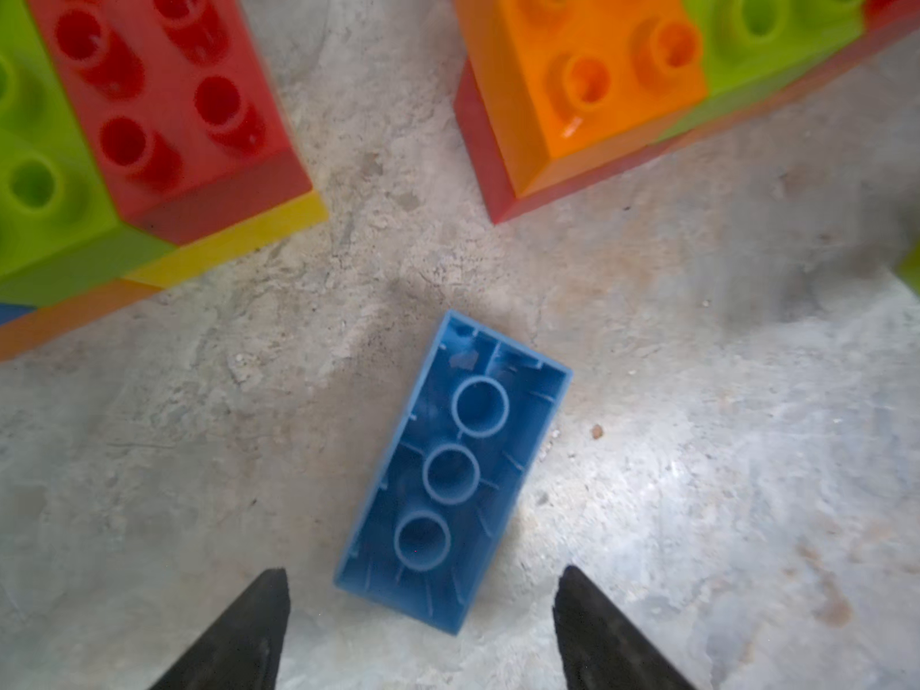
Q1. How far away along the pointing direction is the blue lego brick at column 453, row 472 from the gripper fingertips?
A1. 0.9cm

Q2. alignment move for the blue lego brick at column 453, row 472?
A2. right: 0.7cm, up: 2.4cm

